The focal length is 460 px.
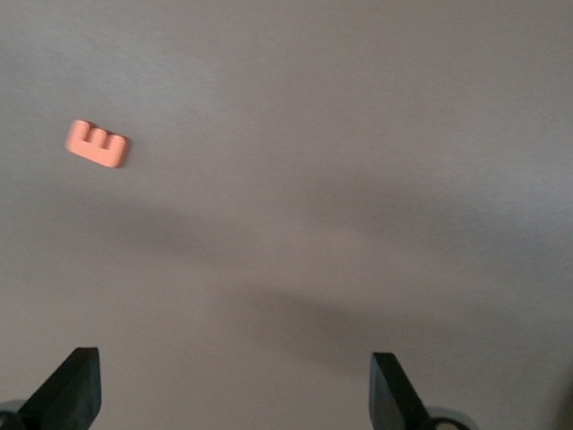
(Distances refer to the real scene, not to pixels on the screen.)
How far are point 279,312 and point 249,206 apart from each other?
2.72 inches

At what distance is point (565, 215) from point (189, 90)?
23.3cm

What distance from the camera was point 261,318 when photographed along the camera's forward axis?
0.946 feet

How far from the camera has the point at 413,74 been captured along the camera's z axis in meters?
0.264

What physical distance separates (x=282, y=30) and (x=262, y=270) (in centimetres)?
14.3

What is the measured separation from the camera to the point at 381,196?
275 millimetres

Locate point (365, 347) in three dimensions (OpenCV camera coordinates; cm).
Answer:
(4.9, 8.2, 29.0)

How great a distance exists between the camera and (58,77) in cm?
26.8

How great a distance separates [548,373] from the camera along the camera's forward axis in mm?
290

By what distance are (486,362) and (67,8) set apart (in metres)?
0.332

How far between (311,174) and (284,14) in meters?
0.093

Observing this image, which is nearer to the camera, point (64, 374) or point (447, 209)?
point (64, 374)

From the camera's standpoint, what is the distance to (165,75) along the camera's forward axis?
0.876ft

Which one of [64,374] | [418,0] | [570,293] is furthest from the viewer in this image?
[570,293]

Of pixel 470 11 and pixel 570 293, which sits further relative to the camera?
pixel 570 293

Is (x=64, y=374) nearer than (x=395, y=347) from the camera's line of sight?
Yes

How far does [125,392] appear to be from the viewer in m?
0.298

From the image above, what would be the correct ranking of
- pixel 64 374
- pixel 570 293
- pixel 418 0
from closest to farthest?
pixel 64 374, pixel 418 0, pixel 570 293

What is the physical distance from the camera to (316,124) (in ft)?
0.885

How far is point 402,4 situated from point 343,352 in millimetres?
209

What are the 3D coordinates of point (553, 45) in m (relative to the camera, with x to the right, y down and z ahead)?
(0.150, -0.095, 0.261)

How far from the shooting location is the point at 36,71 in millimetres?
268

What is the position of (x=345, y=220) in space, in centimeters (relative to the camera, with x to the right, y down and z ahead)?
(3.5, 0.3, 27.8)
